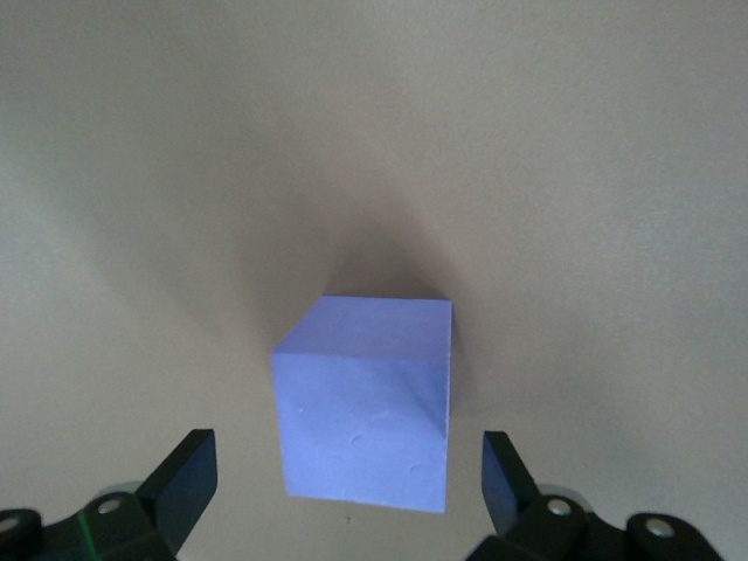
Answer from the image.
In the end effector frame, the vertical misalignment between the approach axis and the blue block is 0.04 m up.
